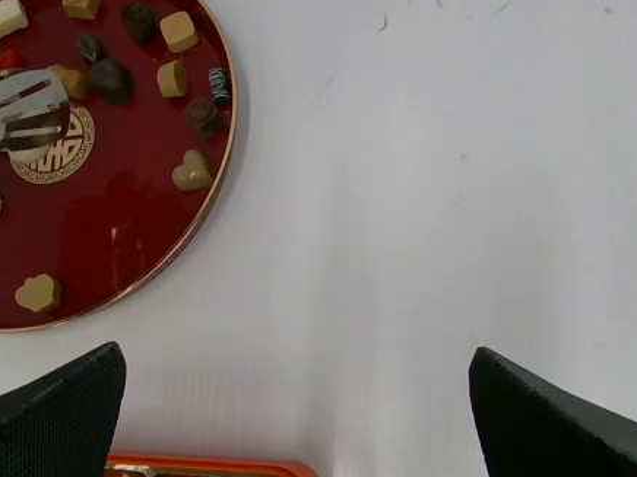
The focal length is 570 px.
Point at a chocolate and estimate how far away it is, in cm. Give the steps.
Position in the image: (113, 80)
Edge pixels: (91, 71), (133, 92)
Span in the image = √((133 - 91)² + (92 - 71)²) = 47 px
Real span ≈ 3.3 cm
Distance from the camera = focal length · real span / span in the image = 570 · 3.3 / 47 = 40.0 cm
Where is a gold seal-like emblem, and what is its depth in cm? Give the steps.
Position in the image: (70, 152)
Edge pixels: (28, 180), (93, 119)
Span in the image = √((93 - 28)² + (180 - 119)²) = 89 px
Real span ≈ 6.6 cm
Distance from the camera = focal length · real span / span in the image = 570 · 6.6 / 89 = 42.3 cm
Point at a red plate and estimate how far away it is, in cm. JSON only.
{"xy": [105, 226], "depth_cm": 40.3}
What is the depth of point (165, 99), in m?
0.420
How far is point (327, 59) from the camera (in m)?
0.411
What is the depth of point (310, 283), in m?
0.374
